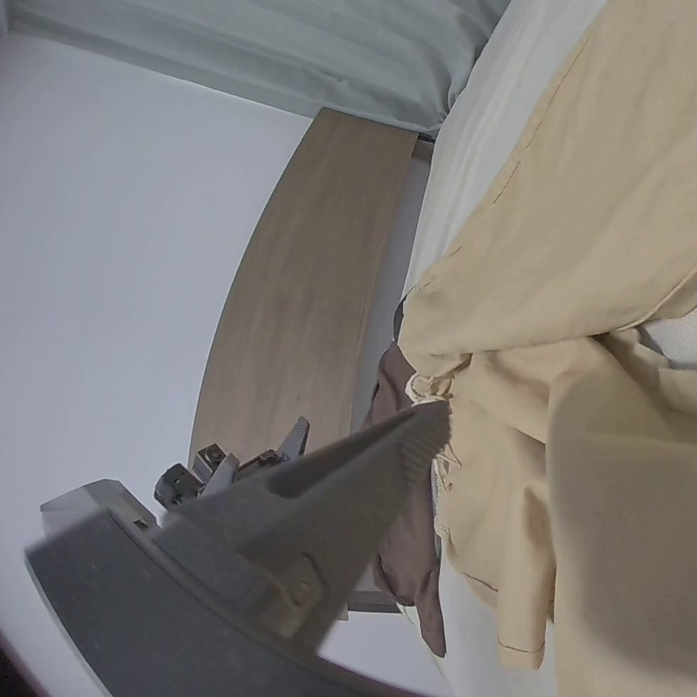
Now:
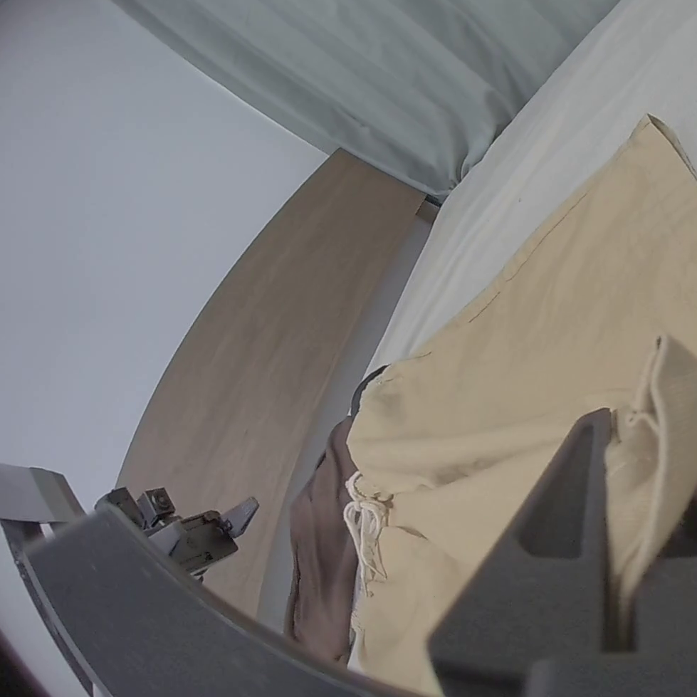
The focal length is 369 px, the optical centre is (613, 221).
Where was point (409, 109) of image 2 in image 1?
[384, 51]
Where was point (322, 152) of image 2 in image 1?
[306, 117]
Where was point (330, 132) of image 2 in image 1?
[310, 94]
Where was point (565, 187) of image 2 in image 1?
[564, 50]
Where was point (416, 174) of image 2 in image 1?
[403, 115]
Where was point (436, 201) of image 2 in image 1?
[429, 137]
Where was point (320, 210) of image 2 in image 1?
[319, 170]
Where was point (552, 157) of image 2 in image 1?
[544, 38]
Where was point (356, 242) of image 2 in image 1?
[361, 192]
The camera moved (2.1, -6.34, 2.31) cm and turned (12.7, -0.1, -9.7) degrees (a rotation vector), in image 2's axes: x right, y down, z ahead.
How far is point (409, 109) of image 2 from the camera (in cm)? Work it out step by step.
Match in image 1: (384, 51)
Lens distortion: too large to triangulate
Estimated depth ≈ 113.2 cm
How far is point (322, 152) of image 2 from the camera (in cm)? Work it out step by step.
Match in image 1: (306, 117)
Lens distortion: too large to triangulate
Estimated depth ≈ 118.9 cm
